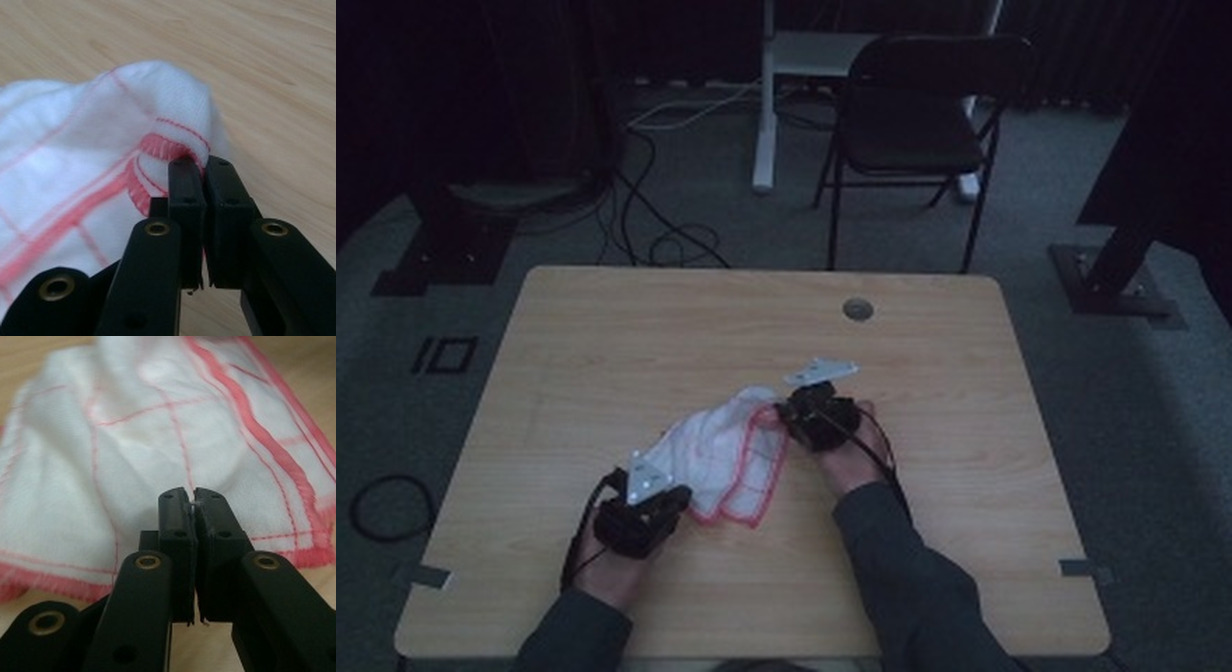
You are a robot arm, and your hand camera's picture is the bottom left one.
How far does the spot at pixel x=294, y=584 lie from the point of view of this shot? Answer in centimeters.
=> About 6.4 cm.
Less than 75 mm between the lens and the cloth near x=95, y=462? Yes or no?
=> no
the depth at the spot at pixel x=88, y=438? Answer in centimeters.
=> Roughly 14.3 cm.
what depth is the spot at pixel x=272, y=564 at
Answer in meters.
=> 0.072 m from the camera.
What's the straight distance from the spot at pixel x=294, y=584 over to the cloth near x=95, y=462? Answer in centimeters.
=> That's roughly 9.7 cm.
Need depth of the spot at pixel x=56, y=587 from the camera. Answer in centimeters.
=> 10.2 cm or so.
